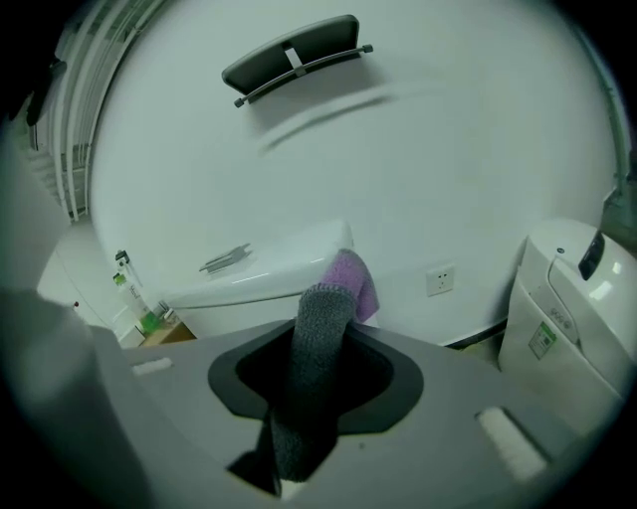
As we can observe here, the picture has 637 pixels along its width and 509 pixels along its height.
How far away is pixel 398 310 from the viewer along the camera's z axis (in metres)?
0.419

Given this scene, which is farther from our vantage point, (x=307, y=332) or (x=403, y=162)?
(x=403, y=162)

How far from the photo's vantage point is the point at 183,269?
21.37 inches

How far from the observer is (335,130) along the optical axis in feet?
0.886

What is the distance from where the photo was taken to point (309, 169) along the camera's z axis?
1.026 feet

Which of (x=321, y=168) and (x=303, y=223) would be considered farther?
(x=303, y=223)

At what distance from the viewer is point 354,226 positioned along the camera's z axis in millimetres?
346

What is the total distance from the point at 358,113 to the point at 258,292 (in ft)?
1.224

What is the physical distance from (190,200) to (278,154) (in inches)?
13.62

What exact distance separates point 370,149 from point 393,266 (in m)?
0.288

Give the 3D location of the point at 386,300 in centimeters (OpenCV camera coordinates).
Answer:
(20.0, 15.7, 41.3)

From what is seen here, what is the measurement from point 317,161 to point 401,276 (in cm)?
36.1

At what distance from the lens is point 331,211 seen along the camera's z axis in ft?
1.121

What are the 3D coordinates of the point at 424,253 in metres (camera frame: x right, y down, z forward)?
(0.269, 0.012, 0.339)

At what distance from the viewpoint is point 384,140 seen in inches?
10.31

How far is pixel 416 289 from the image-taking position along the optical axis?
0.382 metres
